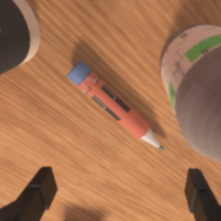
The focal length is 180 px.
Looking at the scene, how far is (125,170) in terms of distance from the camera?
0.208m

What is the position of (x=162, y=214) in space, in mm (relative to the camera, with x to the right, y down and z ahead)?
(73, 145, 243)

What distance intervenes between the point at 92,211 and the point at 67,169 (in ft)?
0.275

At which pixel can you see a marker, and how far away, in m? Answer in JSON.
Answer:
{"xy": [112, 103], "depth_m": 0.150}

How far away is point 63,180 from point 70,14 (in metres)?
0.180

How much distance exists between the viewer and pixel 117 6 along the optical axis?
5.16 inches

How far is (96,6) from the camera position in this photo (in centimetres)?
13.3

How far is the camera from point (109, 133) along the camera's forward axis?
0.608 ft

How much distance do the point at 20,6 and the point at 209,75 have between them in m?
0.126

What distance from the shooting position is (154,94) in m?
0.159

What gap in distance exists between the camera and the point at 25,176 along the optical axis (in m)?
0.232

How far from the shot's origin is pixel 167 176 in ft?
0.676

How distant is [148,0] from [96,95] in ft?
0.248

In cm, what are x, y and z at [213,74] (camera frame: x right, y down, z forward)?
(3.6, -1.3, 6.2)

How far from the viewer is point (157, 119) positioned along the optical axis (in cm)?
17.1
